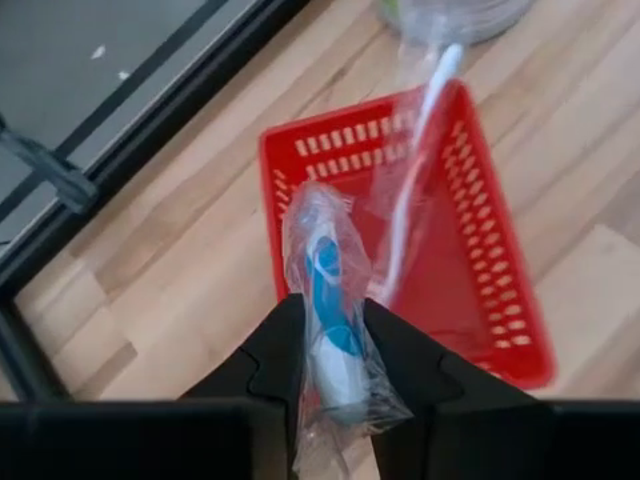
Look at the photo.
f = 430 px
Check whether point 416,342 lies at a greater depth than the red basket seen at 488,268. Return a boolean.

false

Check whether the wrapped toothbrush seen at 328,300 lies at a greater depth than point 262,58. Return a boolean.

false

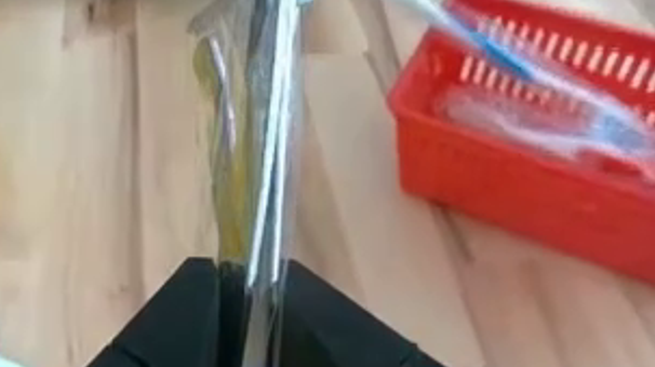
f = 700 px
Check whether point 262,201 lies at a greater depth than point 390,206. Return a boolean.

false

